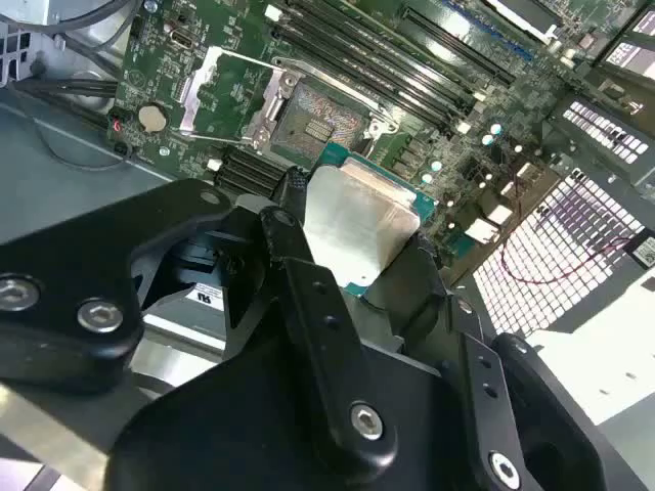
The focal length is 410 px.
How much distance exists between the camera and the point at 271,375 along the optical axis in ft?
0.227

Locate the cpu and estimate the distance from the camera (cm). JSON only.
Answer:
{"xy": [358, 230], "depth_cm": 14.7}

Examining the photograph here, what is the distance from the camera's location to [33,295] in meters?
0.057

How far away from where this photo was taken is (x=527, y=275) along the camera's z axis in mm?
279

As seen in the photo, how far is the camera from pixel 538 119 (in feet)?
0.973

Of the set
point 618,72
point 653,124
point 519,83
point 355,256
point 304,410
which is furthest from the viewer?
point 519,83

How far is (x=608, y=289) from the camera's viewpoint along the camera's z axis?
0.717 ft

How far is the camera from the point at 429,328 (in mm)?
115

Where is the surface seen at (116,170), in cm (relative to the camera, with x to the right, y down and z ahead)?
(-15.7, -5.5, 30.3)

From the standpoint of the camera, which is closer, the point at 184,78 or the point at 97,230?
the point at 97,230

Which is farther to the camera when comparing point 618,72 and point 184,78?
point 184,78

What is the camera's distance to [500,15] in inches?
8.58

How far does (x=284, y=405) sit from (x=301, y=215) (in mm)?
67

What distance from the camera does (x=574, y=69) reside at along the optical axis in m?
0.215

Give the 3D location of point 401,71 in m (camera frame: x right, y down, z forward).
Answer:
(0.052, -0.119, 0.279)

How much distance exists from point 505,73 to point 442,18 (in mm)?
56

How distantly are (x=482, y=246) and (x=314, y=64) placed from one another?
194 mm

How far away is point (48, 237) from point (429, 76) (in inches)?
10.56
